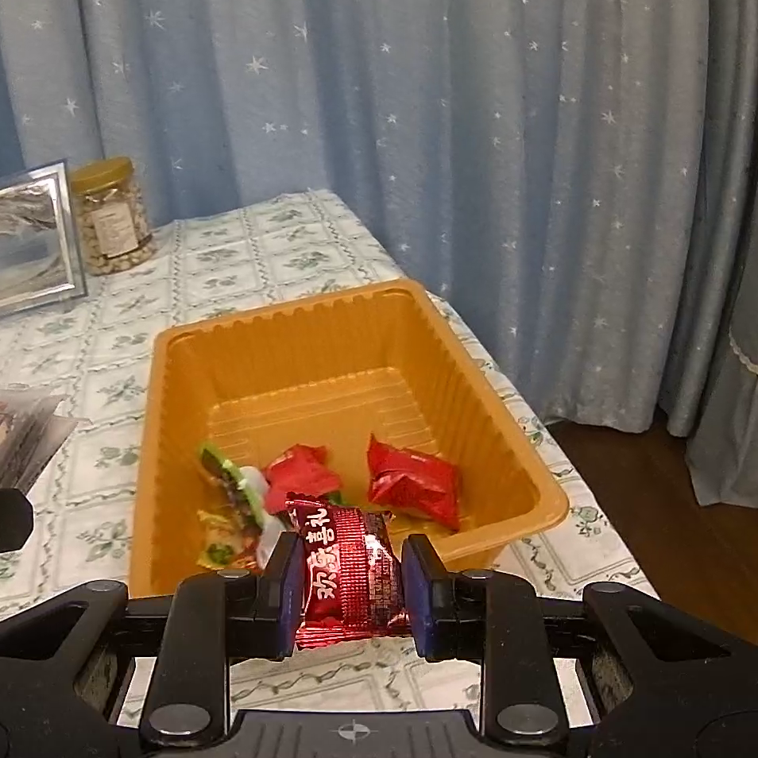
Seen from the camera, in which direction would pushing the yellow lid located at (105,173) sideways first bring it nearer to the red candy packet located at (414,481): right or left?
right
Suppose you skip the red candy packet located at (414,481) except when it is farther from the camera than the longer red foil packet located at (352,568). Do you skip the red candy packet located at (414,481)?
no
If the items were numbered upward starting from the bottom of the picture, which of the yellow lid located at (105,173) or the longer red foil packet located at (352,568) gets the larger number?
the yellow lid
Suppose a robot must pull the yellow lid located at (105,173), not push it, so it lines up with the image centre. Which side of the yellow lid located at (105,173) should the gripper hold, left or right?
right
